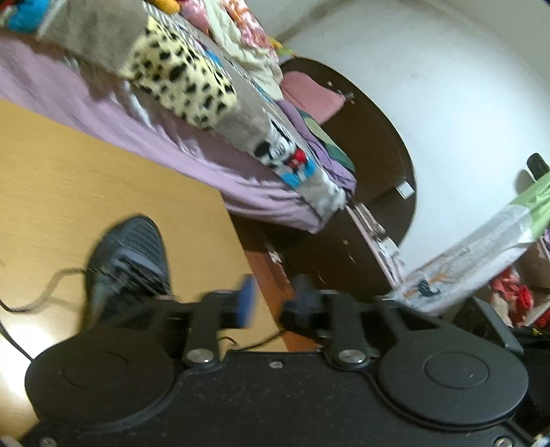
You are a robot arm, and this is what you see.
> Depth-wise, which is further back, the tan wooden desk @ [86, 179] or the dark grey shoe @ [129, 261]? Answer in a sentence.
Of the pair the tan wooden desk @ [86, 179] and the dark grey shoe @ [129, 261], the one farther out is the tan wooden desk.
> Depth-wise, which is further back, point [352, 142] or point [397, 280]? Answer in a sentence.
Of the pair point [352, 142] and point [397, 280], the one farther out is point [352, 142].
> Depth-wise, which is further back, point [369, 52] or point [418, 111]? Answer in a sentence.
Of the pair point [369, 52] and point [418, 111], the one farther out is point [369, 52].
> Depth-wise, which is further back, point [283, 146] or point [95, 176]? Answer in a sentence.
Of the pair point [283, 146] and point [95, 176], the one farther out is point [283, 146].
